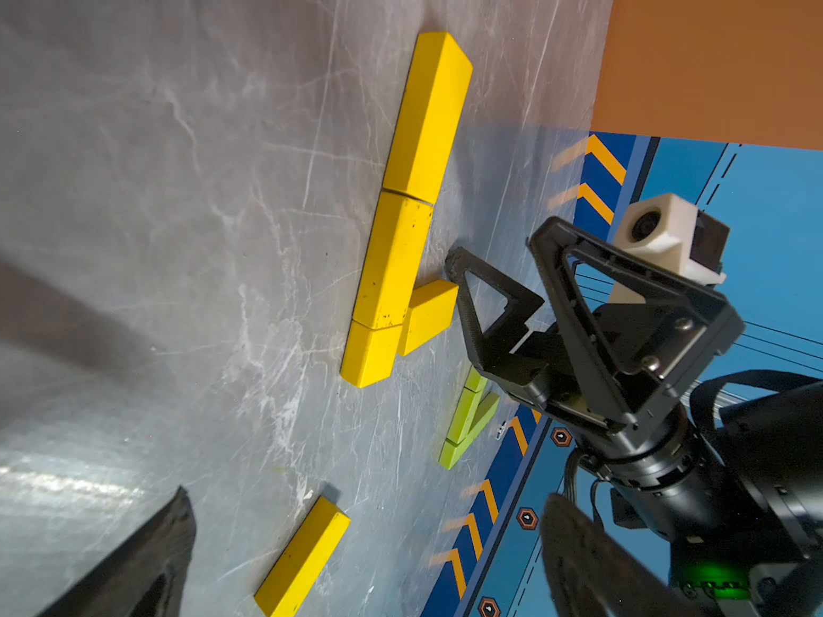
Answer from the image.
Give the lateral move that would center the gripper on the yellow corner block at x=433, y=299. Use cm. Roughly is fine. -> right: 4
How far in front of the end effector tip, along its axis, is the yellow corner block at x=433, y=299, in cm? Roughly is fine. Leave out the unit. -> 14
